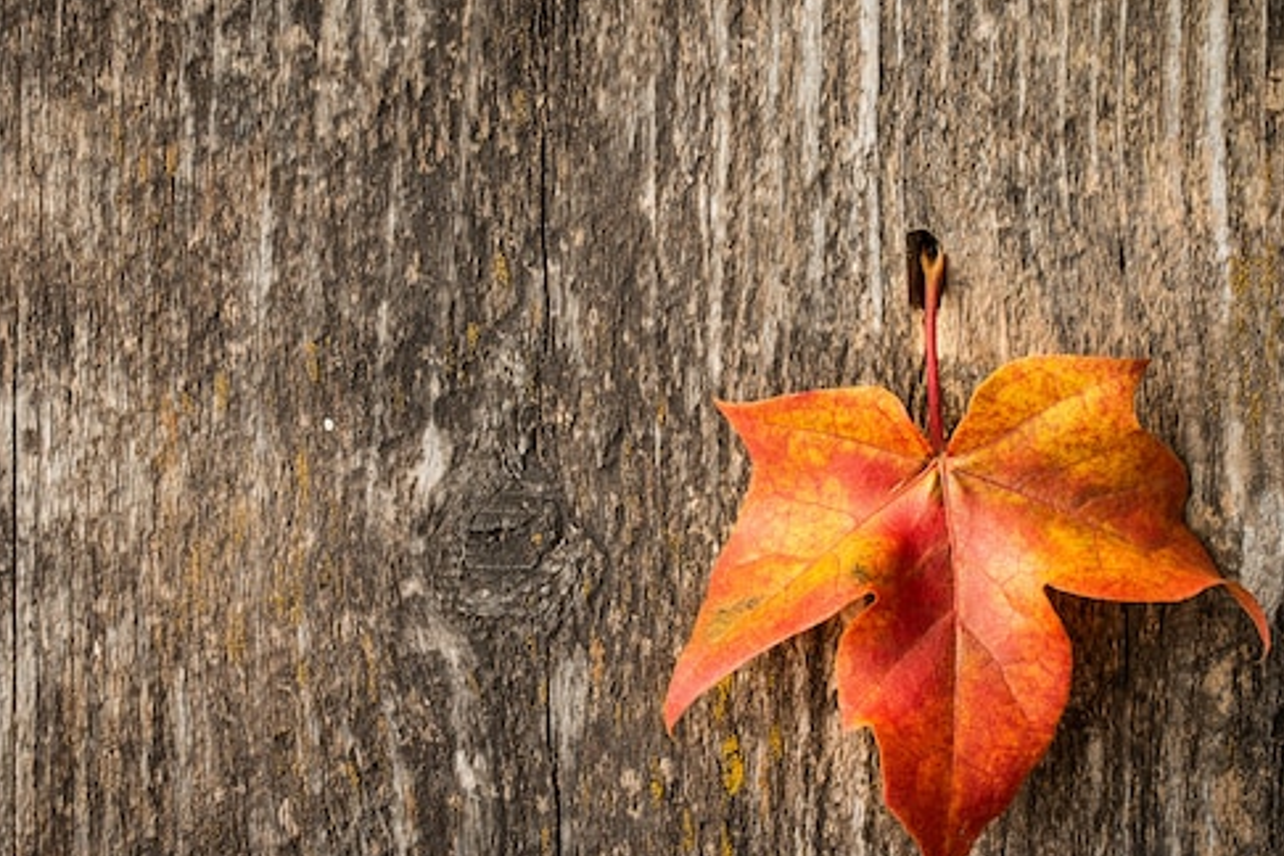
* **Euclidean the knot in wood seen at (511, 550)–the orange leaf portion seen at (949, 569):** 6.2 centimetres
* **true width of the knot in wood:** 2.1 centimetres
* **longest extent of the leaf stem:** 3.0 centimetres
